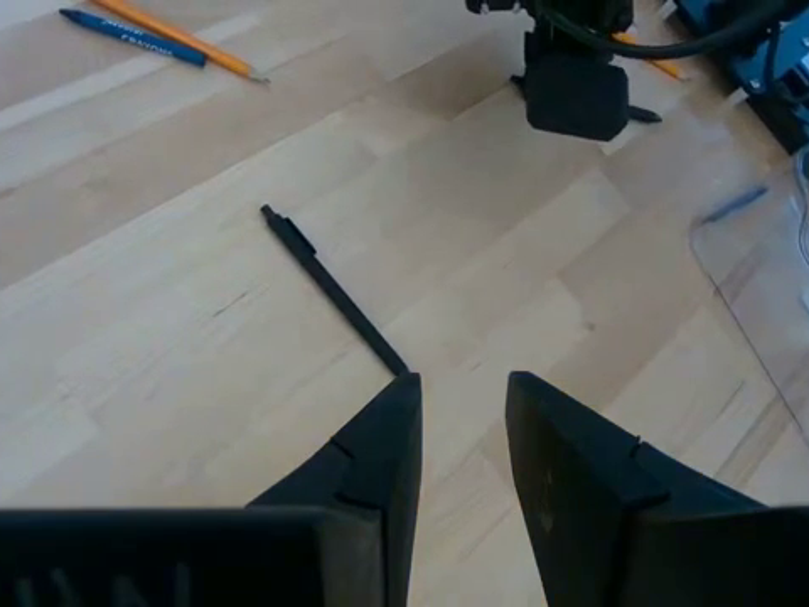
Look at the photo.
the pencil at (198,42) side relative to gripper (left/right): Left
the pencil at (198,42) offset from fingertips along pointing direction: 0.303 m
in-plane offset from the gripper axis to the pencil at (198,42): Left: 0.154 m / up: 0.098 m
